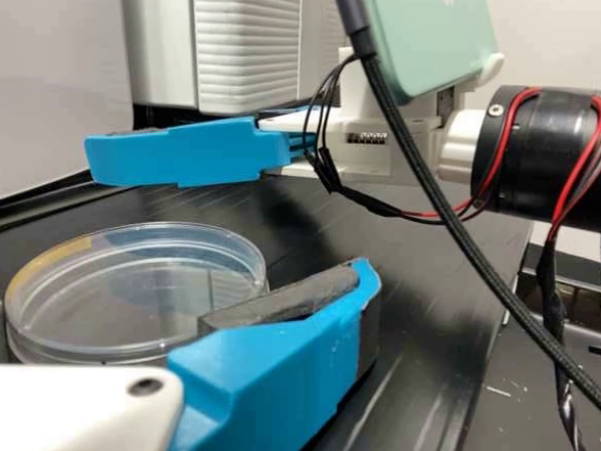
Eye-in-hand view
Find the distance between point (364, 92) and the camera. No need to be exact.
22 cm

Distance of point (345, 404) from camera < 20 cm?
yep

What depth would a depth sensor at the camera report for point (390, 96)? No need to be exact.
14 cm

What's the depth to point (34, 43)? No need to be exact.
28 cm

I'd like the distance from the camera to point (535, 73). No need to be exact.
59 cm

What's the z-distance of point (382, 412) from the camera? No need to be exact.
15 cm

Estimate how far from the lens point (280, 203) is. No need to be exact.
32 cm

